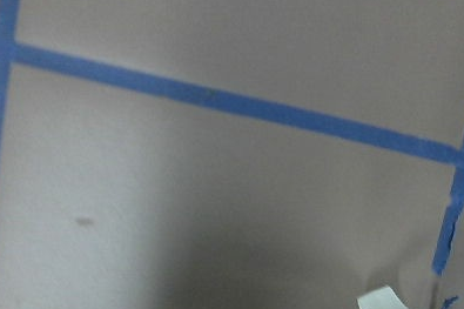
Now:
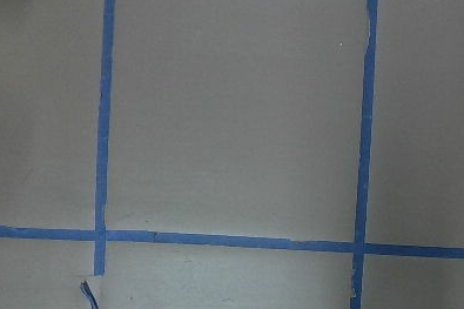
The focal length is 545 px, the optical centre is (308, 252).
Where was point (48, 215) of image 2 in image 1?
out of view
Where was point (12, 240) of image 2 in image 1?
out of view
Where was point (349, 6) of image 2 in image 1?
out of view
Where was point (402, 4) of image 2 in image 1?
out of view
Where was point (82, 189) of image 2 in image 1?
out of view
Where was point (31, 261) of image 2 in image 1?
out of view
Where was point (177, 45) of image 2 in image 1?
out of view
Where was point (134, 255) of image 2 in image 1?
out of view
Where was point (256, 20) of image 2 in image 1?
out of view
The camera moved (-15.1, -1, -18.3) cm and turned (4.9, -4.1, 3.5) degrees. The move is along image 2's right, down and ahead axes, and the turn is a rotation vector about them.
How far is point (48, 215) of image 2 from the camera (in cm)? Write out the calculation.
In image 1: out of view, so can't triangulate
Depth by eye ≈ 50.3 cm
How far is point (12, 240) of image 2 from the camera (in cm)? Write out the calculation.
In image 1: out of view, so can't triangulate
Depth by eye ≈ 50.3 cm
